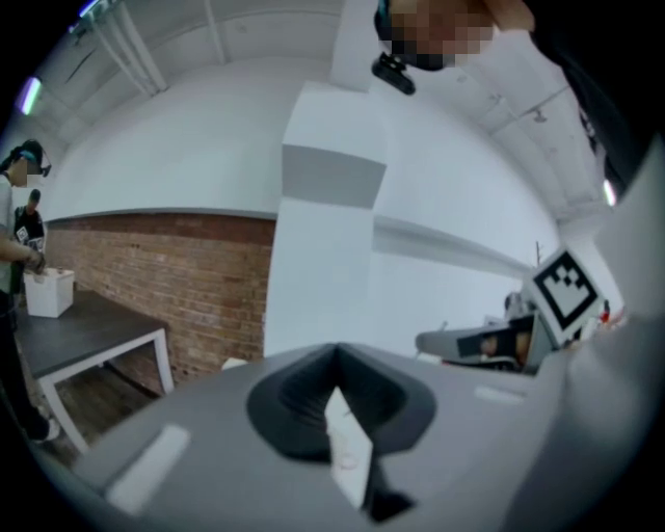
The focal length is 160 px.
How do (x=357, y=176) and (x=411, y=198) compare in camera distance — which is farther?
(x=411, y=198)

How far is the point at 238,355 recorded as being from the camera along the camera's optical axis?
710mm

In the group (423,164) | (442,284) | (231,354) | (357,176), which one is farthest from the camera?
(442,284)

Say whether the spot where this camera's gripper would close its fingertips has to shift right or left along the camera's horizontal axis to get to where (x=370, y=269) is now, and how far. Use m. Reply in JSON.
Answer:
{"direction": "right", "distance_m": 0.193}

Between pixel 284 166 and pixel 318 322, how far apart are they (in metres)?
0.629

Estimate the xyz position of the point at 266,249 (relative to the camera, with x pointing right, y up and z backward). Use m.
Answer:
(-0.349, 0.076, -0.778)

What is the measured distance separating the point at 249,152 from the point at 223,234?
463mm

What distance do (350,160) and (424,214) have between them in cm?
49.2

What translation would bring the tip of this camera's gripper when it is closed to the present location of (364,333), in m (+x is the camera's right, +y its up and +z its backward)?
(0.160, -0.324, -0.702)

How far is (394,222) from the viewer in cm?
76.9

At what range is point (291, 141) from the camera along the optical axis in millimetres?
477

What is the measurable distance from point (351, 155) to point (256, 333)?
0.931m

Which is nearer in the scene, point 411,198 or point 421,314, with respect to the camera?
point 411,198

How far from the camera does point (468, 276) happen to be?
966 millimetres

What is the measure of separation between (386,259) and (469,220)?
0.645 m

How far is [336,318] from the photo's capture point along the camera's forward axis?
0.614 metres

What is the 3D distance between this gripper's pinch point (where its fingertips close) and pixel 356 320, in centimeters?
55.4

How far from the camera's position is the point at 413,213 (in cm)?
73.4

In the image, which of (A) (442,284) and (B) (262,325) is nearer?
(B) (262,325)

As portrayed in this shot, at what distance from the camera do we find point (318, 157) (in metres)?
0.515

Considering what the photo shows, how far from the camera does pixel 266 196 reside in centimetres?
66.1

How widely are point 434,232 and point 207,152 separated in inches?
54.18

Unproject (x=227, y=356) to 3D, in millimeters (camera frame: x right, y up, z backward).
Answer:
(-592, -515, -697)

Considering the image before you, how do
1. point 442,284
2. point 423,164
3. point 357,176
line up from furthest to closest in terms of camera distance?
point 442,284
point 423,164
point 357,176

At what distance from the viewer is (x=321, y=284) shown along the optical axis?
0.615 m

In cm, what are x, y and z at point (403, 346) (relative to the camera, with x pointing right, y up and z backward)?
(42.7, -50.2, -84.5)

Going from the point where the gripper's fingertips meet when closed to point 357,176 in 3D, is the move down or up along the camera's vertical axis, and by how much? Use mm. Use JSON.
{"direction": "up", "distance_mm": 404}
